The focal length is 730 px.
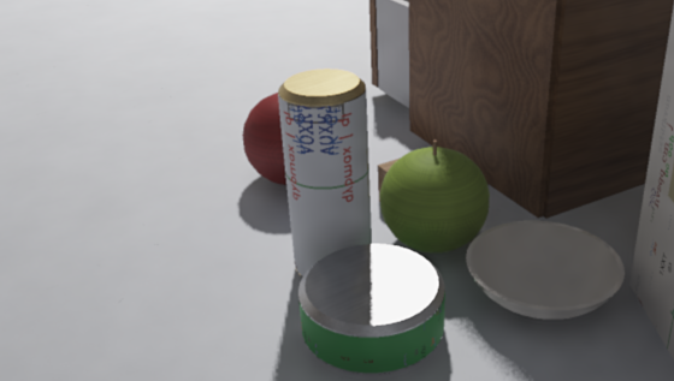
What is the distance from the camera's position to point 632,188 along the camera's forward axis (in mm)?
566

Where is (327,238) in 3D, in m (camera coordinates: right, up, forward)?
(-0.005, -0.030, 0.456)

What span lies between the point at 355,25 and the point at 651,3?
54.3 cm

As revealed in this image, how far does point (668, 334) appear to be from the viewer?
15.95 inches

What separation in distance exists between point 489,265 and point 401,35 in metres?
0.289

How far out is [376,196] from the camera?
0.578m

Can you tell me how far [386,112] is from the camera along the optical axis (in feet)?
2.371

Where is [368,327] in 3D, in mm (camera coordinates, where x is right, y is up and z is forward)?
(17, -73, 389)

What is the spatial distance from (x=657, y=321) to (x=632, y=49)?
0.639 ft

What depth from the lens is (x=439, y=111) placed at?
623mm

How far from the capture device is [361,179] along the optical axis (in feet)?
1.468

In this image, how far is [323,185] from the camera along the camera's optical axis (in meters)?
0.438

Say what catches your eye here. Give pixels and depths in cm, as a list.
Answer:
- can (325, 162): 43.0 cm
- bowl (544, 268): 47.5 cm

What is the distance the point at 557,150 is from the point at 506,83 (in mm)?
63

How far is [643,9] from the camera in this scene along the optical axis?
0.489 meters
